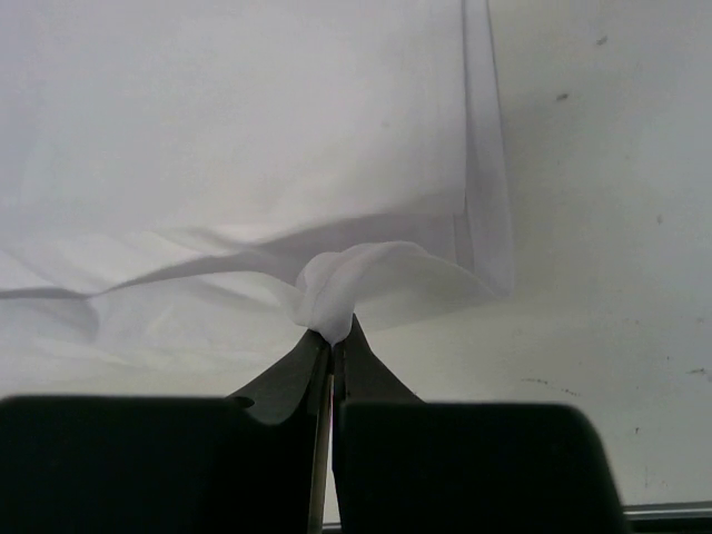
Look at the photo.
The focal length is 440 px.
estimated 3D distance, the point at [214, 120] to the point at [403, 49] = 9.0 centimetres
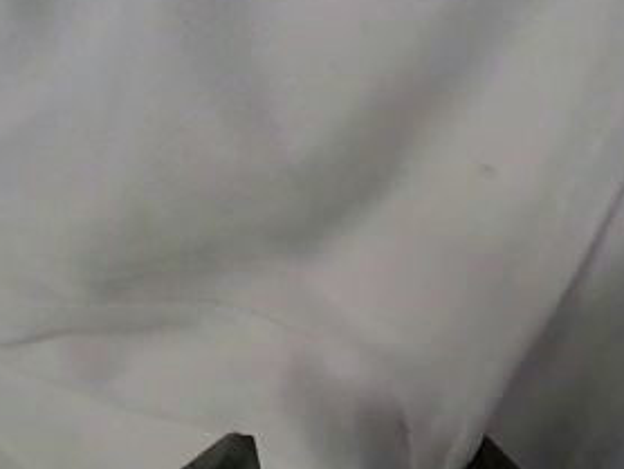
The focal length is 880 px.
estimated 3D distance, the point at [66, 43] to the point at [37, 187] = 2.8 centimetres
